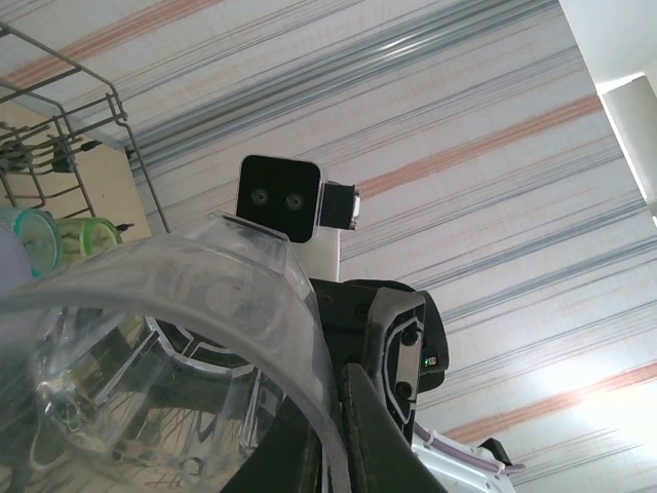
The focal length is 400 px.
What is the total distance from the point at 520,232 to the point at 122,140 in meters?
0.830

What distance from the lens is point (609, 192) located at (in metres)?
0.783

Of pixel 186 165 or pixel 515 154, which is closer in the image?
pixel 515 154

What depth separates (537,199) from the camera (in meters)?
0.795

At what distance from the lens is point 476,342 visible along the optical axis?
792 mm

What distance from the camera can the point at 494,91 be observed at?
0.811 meters

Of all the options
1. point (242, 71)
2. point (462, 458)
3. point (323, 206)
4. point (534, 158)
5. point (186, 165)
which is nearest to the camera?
point (323, 206)

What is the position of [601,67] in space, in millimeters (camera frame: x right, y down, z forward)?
(1163, -742, 1663)

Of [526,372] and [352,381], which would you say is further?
[526,372]

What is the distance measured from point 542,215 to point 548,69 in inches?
11.70

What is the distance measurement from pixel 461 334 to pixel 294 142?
0.521 metres

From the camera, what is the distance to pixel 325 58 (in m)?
0.795

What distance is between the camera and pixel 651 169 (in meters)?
1.933

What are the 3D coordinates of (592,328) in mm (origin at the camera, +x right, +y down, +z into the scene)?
(524, 164, 772)

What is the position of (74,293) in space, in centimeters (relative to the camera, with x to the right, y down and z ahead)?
(-4.5, 0.9, 7.2)

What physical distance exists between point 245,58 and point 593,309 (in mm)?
813

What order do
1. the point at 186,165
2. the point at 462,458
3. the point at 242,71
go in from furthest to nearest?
the point at 186,165
the point at 242,71
the point at 462,458

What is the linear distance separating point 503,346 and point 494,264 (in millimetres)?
163

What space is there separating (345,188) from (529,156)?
2.399 ft

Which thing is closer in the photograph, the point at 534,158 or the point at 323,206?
the point at 323,206

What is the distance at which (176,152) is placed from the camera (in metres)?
0.863

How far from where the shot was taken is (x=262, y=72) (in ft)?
2.531

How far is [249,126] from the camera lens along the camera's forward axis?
0.854 meters
